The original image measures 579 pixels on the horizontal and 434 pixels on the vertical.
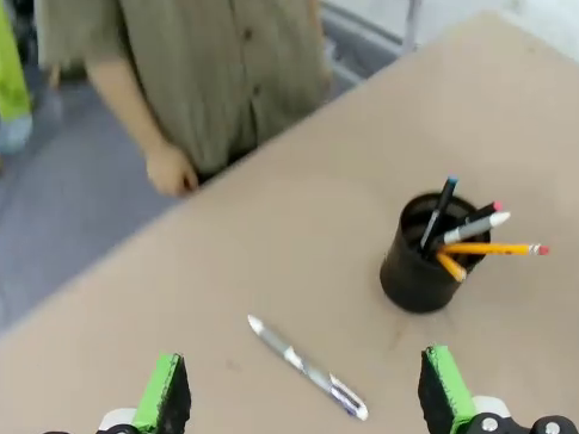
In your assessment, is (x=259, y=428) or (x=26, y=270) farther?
(x=26, y=270)

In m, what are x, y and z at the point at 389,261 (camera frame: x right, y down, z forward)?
(0.095, 0.042, 0.400)

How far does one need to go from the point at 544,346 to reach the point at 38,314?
543mm

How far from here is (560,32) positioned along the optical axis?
4.619ft

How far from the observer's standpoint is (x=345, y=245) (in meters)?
0.456

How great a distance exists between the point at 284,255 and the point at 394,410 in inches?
7.56

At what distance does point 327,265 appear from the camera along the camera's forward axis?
44.3cm

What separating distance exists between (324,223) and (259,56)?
27.6cm

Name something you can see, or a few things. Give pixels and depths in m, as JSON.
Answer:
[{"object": "pen holder", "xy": [423, 271], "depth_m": 0.351}]

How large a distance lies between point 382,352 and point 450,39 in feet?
1.846

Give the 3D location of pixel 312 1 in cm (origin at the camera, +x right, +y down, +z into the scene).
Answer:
(3.6, -34.2, 62.9)

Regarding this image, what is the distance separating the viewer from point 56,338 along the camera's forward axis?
0.397m

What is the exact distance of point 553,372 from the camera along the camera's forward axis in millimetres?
365

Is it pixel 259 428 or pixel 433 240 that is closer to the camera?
pixel 259 428

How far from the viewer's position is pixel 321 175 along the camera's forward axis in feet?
1.669

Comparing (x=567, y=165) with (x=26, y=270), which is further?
(x=26, y=270)

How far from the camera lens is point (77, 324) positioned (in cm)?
40.7

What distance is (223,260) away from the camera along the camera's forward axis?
0.448m
